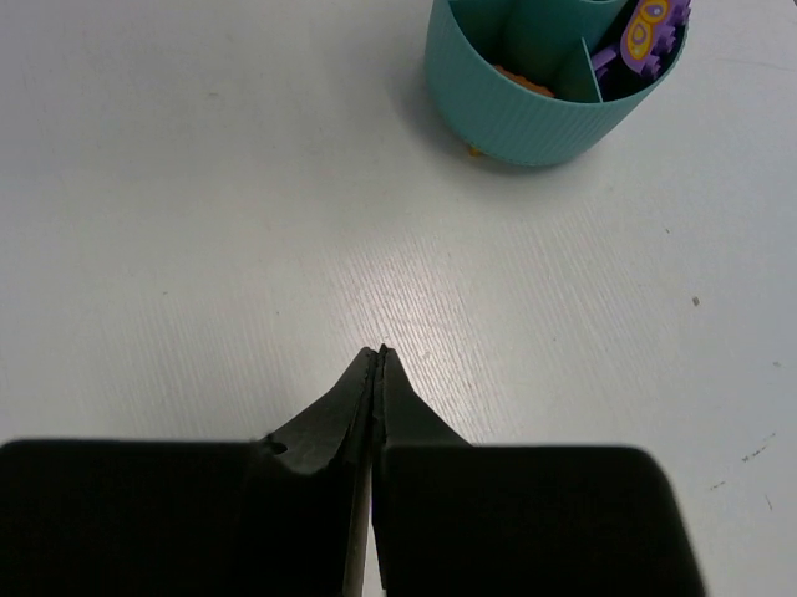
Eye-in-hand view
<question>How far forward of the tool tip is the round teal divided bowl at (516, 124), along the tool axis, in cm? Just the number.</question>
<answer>18.1</answer>
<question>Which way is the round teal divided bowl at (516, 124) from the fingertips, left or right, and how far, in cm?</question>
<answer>7.4 right</answer>
